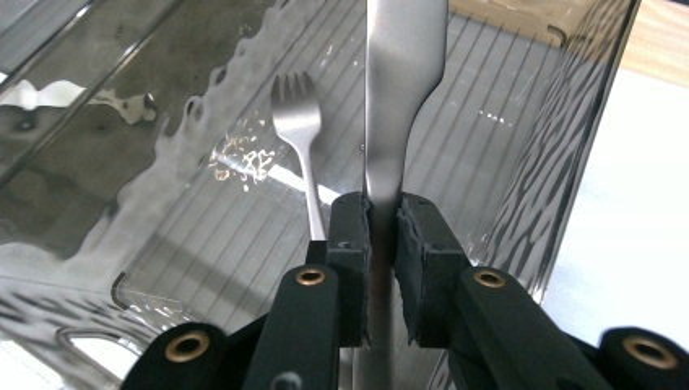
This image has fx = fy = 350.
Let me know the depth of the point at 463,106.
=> Roughly 7.8 in from the viewpoint.
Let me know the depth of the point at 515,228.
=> Roughly 5.3 in from the viewpoint.
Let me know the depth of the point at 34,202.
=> Roughly 4.8 in from the viewpoint.
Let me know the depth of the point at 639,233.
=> Roughly 6.5 in from the viewpoint.
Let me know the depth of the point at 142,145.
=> Roughly 5.9 in from the viewpoint.
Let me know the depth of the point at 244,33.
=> Roughly 6.9 in from the viewpoint.
